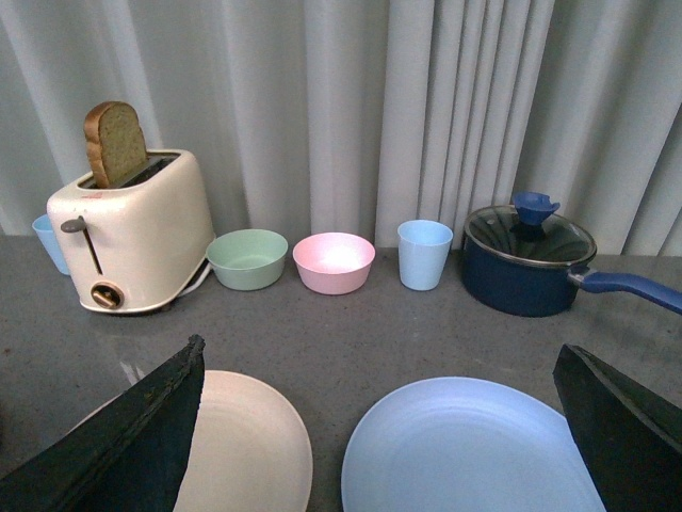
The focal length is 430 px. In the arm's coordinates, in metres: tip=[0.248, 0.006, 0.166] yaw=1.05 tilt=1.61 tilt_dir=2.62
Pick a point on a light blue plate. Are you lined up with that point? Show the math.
Light blue plate: pixel (449, 443)
Spot straight below the gripper: below the image
Offset right in the image: about 0.082 m
Offset up in the image: about 0.187 m
Image right, in the arm's axes = (cos(yaw), sin(yaw)) = (cos(1.05), sin(1.05)) = (0.498, 0.867)
Image up, in the arm's axes = (-sin(yaw), cos(yaw)) = (-0.867, 0.498)
Move = offset right * image right + offset up * image up = 0.082 * (0.498, 0.867) + 0.187 * (-0.867, 0.498) = (-0.121, 0.164) m
Goal = tip + move = (0.248, 0.006) + (-0.121, 0.164) = (0.127, 0.170) m
Distance to move = sqrt((-0.121)^2 + 0.164^2) = 0.204 m
Lined up (within 0.02 m)? 0.204 >= 0.02, so no
